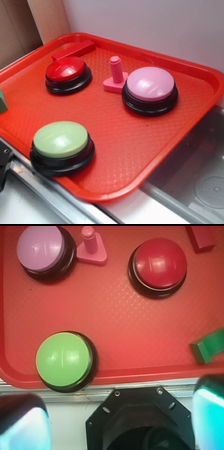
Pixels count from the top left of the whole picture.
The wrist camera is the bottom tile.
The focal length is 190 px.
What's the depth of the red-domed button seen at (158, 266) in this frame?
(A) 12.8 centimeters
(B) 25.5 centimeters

B

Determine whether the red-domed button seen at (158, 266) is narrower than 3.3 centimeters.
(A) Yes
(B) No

B

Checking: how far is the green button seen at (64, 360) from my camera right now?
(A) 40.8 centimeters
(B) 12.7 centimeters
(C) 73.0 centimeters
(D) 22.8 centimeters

D

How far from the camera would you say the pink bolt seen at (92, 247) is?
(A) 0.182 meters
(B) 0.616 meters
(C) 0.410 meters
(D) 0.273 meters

D

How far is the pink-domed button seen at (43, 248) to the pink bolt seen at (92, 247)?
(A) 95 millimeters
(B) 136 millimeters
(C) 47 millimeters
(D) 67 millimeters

D

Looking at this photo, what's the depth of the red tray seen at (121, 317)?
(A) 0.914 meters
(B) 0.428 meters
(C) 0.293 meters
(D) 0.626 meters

C

